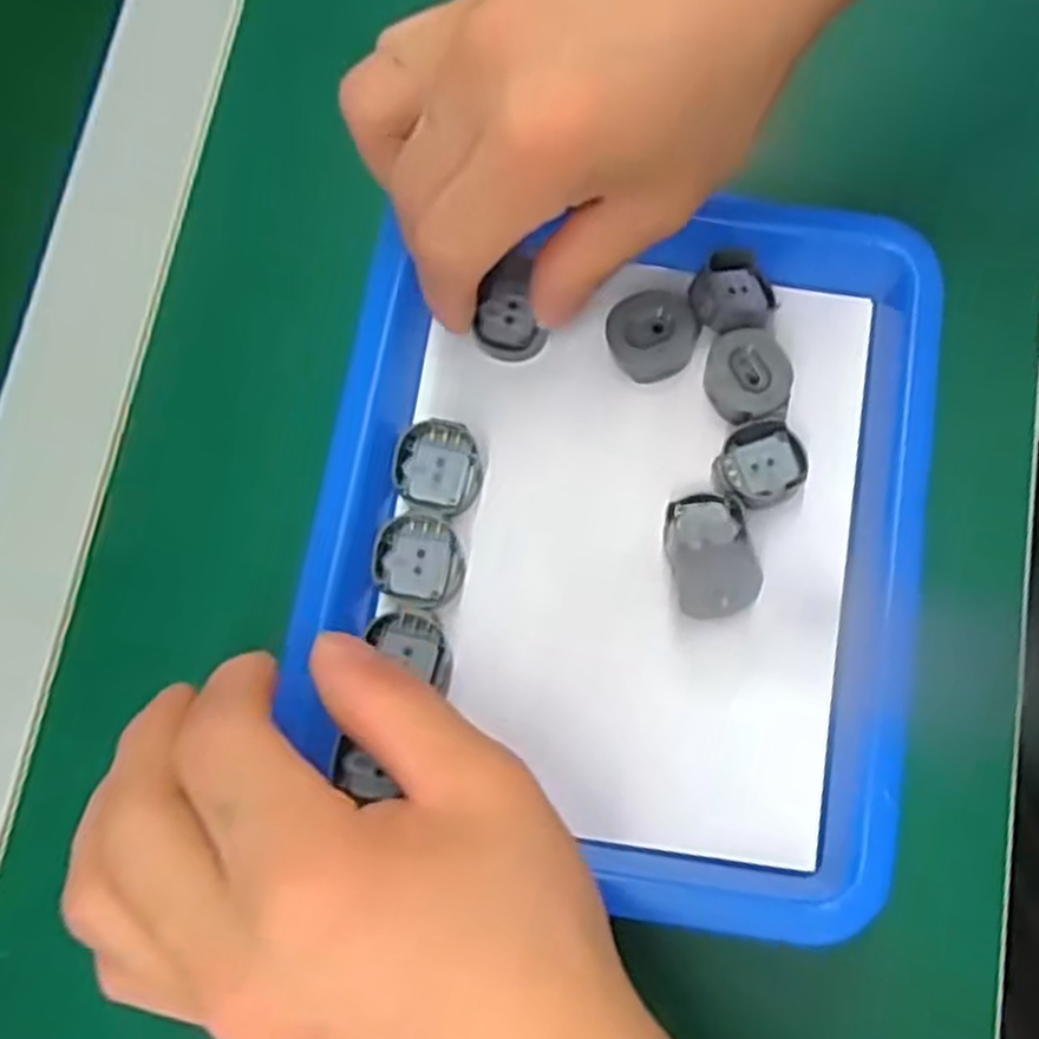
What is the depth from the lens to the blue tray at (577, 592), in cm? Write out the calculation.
Edges: (741, 197), (741, 940)
True span across the line of sight ≈ 22.8 cm
Span in pixels = 940 − 197 = 743 px
Focal length ≈ 900 px
Depth = focal length × true span / span in pixels = 900 × 22.8 / 743 = 27.6 cm
